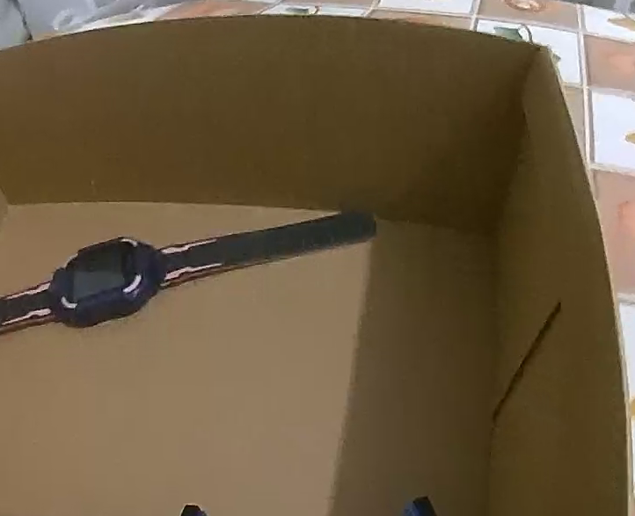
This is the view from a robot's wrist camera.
depth of the surface at <468, 172>: 238 mm.
3D dist the surface at <85, 438> to the surface at <599, 124>: 350 mm.
z offset the surface at <105, 112> from the surface at <409, 497>: 62 mm.
farthest of the surface at <85, 438> and the surface at <96, 228>: The surface at <96, 228>.
front-most of the surface at <439, 179>, the surface at <599, 124>: The surface at <439, 179>.
the surface at <105, 112>–the surface at <439, 179> distance: 163 mm.
